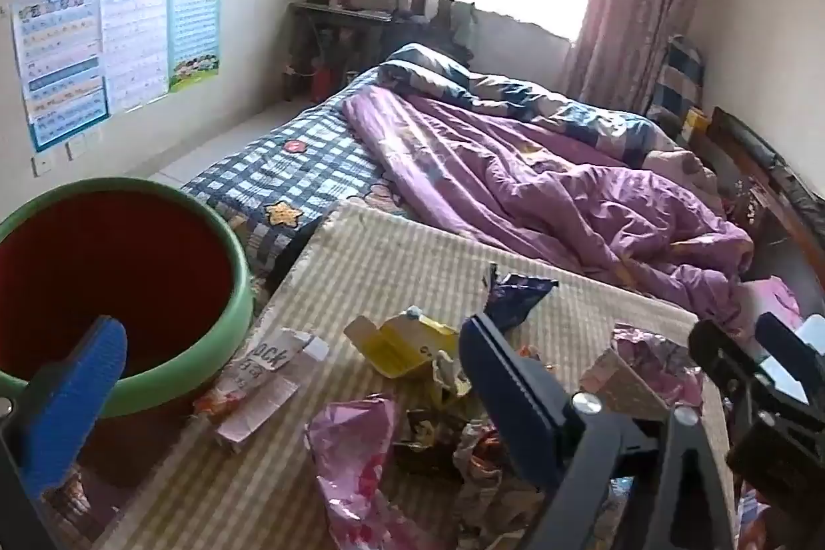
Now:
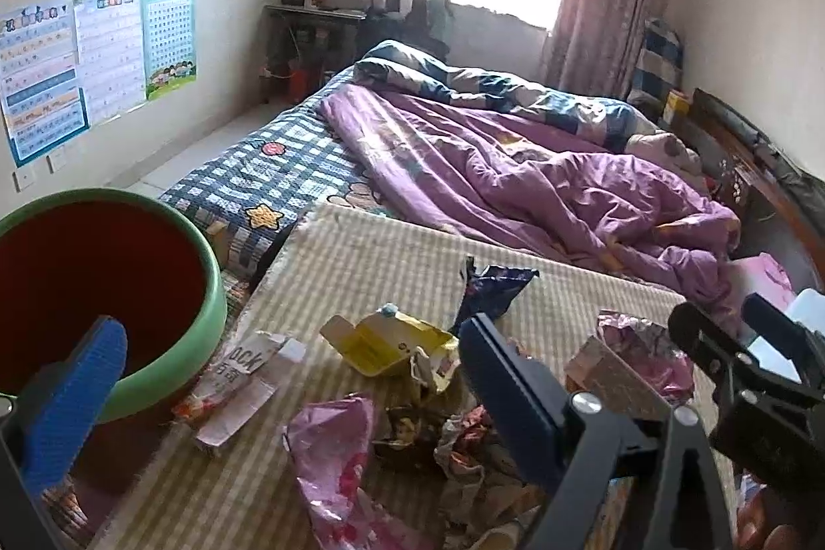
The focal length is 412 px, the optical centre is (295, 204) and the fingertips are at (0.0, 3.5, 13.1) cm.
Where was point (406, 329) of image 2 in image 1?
[429, 332]
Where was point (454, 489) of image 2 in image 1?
[470, 492]
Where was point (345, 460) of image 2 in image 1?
[365, 461]
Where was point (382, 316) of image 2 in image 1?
[406, 318]
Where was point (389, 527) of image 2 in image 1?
[403, 528]
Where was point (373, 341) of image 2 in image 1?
[396, 343]
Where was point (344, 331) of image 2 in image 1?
[368, 332]
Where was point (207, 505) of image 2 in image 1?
[223, 501]
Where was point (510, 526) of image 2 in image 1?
[522, 531]
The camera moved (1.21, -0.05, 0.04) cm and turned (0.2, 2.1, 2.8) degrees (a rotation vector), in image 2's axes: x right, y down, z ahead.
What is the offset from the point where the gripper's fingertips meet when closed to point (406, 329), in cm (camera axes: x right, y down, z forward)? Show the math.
In image 1: (429, 332)
Lens distortion: too large to triangulate
Depth by eye ≈ 29.7 cm
Right of the camera ≈ 8.5 cm
Down from the camera ≈ 9.6 cm
From the fingertips = (right, down, depth) − fingertips = (8.5, 9.6, 29.7) − (0.0, 3.5, 13.1) = (8.5, 6.1, 16.6) cm
If I closed now, would that point be between the fingertips? no
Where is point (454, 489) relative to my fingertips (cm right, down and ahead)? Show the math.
In image 1: (470, 492)
Lens distortion: too large to triangulate
Depth by eye ≈ 18.4 cm
Right of the camera ≈ 9.3 cm
Down from the camera ≈ 16.6 cm
From the fingertips = (right, down, depth) − fingertips = (9.3, 16.6, 18.4) − (0.0, 3.5, 13.1) = (9.3, 13.1, 5.3) cm
If I closed now, would that point be between the fingertips? no
